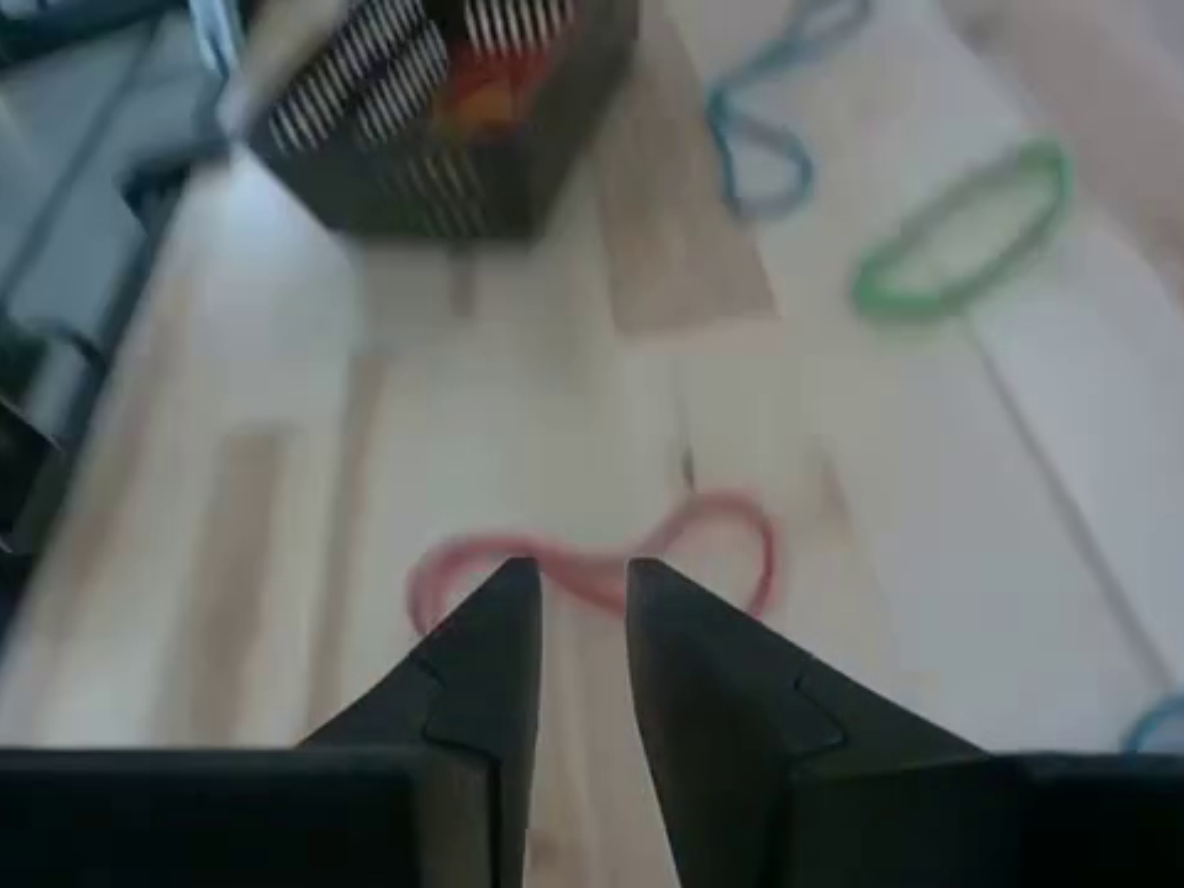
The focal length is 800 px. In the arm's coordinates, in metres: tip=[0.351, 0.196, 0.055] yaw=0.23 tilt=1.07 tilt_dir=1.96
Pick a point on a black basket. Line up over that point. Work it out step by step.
Black basket: pixel (393, 181)
Going straight down, the gripper lands at: (658, 752)
Error right in the picture: about -0.060 m
Error up in the picture: about 0.174 m
Picture right, in the arm's axes = (cos(yaw), sin(yaw)) = (cos(0.23), sin(0.23)) = (0.974, 0.228)
Picture up, in the arm's axes = (-sin(yaw), cos(yaw)) = (-0.228, 0.974)
Move = error right * picture right + error up * picture up = -0.060 * (0.974, 0.228) + 0.174 * (-0.228, 0.974) = (-0.098, 0.156) m
Goal = tip + move = (0.351, 0.196) + (-0.098, 0.156) = (0.253, 0.352) m
Length of the move = sqrt((-0.098)^2 + 0.156^2) = 0.184 m
Lined up before moving (within 0.02 m)? 0.184 >= 0.02, so no
